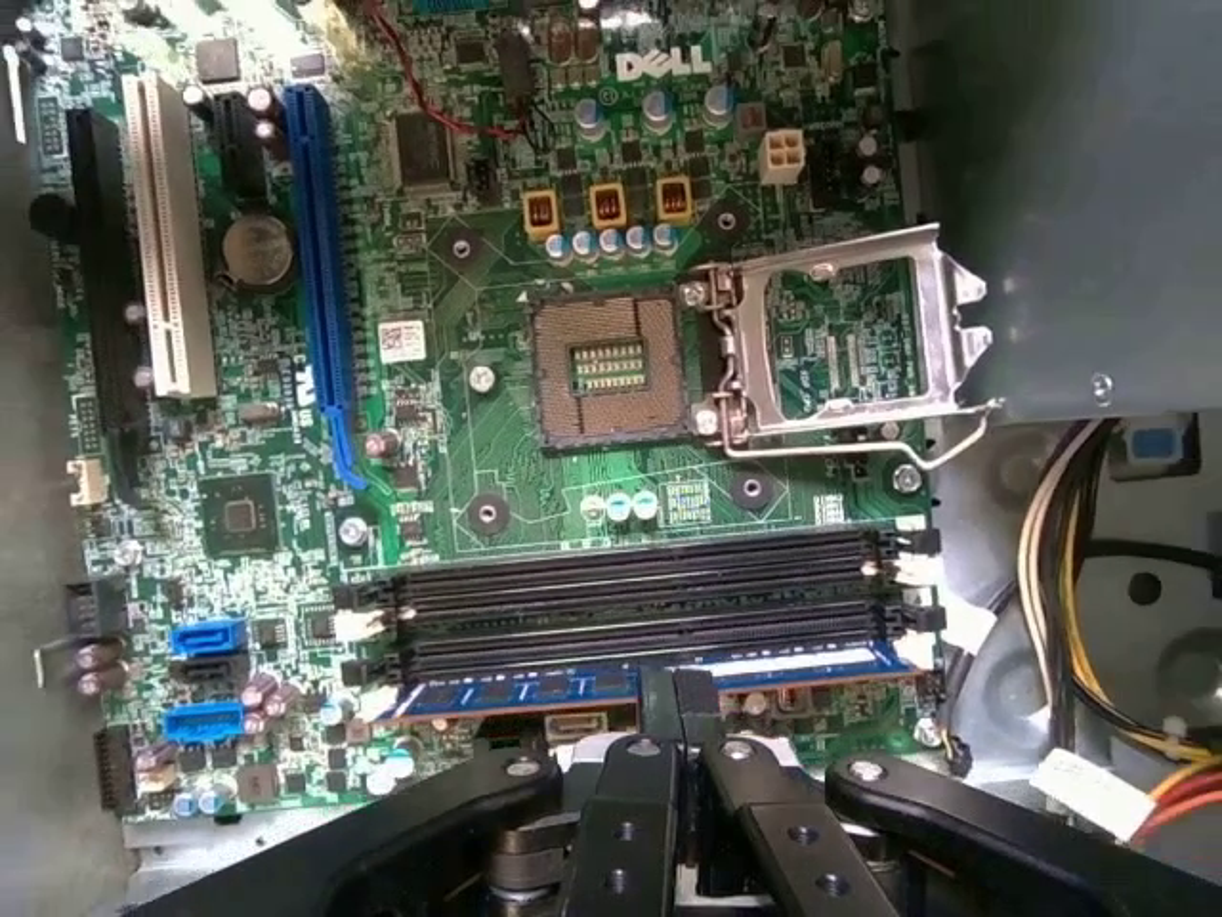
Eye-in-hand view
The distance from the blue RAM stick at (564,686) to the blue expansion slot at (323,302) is 12 cm.
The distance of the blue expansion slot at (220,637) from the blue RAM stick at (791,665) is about 16 cm.
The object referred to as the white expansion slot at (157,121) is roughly 9 cm long.
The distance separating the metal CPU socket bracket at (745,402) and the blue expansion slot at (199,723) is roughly 18 cm.
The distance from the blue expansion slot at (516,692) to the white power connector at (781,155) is 16 cm.
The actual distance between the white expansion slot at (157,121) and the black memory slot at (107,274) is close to 4 cm.
